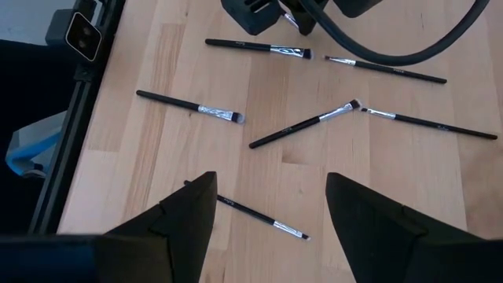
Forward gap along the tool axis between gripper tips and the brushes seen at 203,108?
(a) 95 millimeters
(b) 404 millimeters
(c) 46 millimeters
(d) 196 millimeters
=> d
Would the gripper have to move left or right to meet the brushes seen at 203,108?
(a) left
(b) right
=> a
